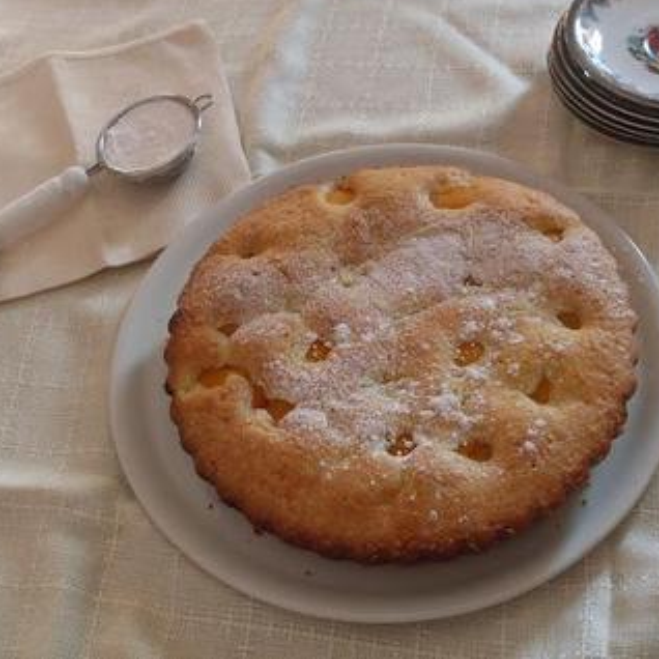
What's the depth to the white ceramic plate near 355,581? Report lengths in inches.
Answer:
28.1 in
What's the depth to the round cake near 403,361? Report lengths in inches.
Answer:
29.0 in
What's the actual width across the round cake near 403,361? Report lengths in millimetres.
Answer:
250 mm
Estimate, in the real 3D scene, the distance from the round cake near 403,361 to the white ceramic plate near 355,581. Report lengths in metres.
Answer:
0.117 m
